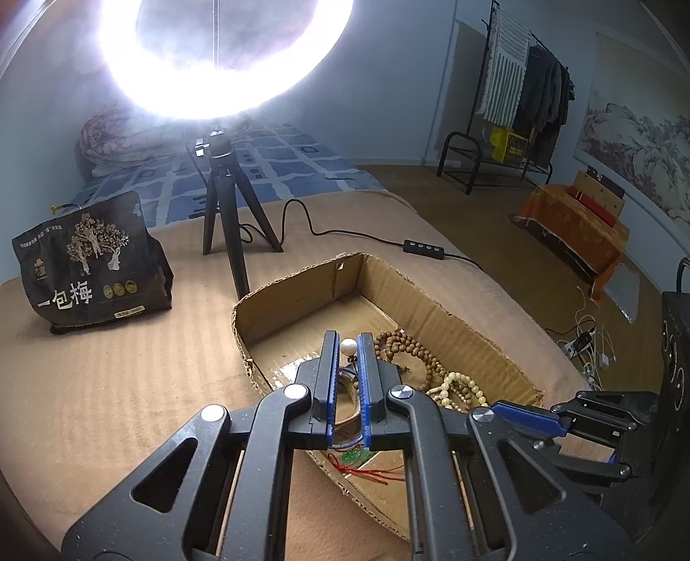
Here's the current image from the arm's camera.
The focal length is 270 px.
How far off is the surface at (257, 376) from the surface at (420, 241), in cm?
I'd say 36.6cm.
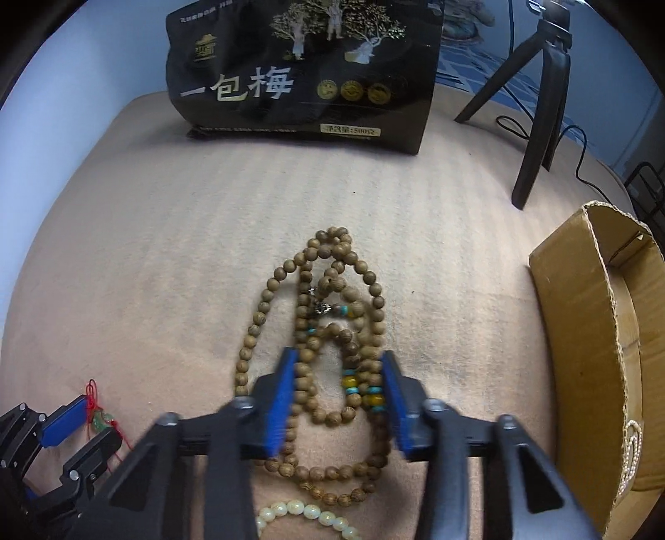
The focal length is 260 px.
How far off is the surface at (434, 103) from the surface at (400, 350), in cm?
I'd say 29.5cm.
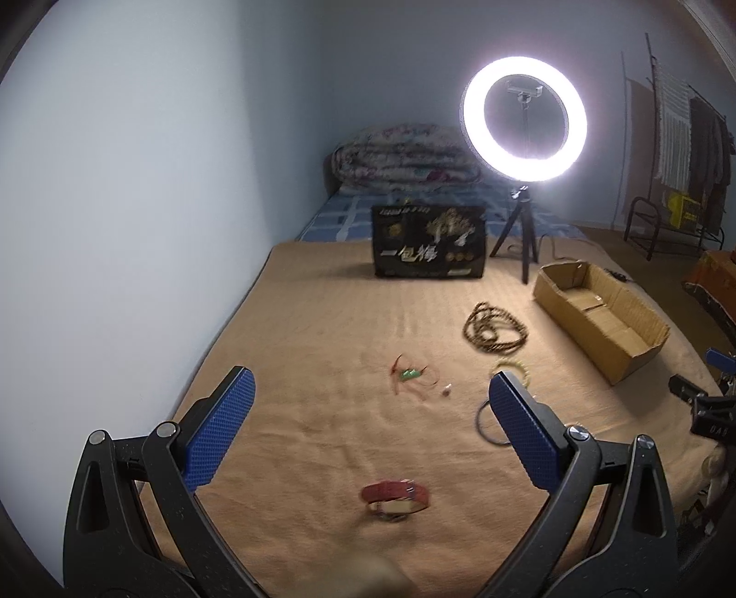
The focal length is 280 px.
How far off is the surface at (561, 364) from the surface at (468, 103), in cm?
I'd say 47.8cm.
